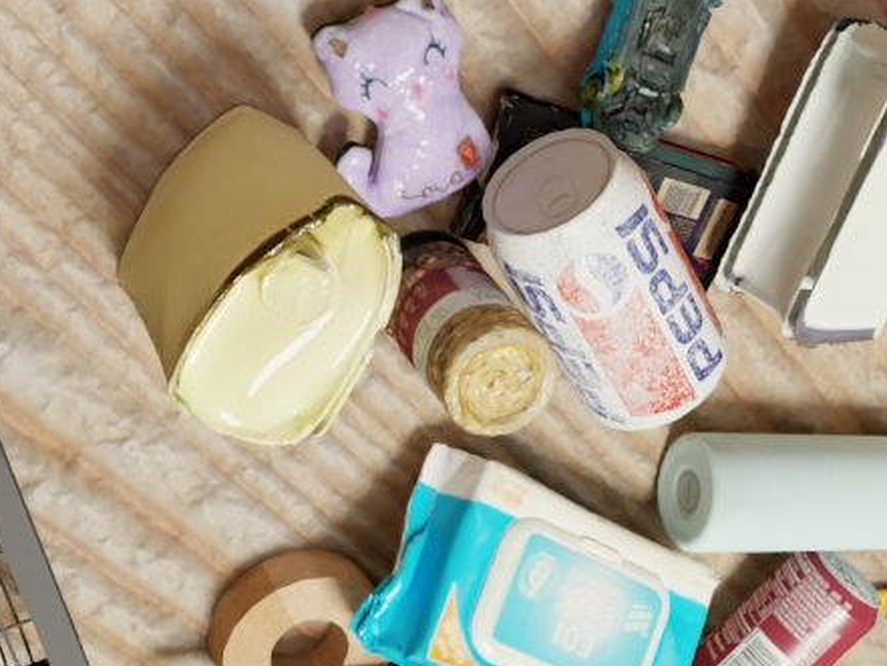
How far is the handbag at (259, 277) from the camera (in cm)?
79.1
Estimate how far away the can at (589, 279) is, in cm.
86.9
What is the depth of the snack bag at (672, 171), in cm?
90.0
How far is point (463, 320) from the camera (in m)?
0.826
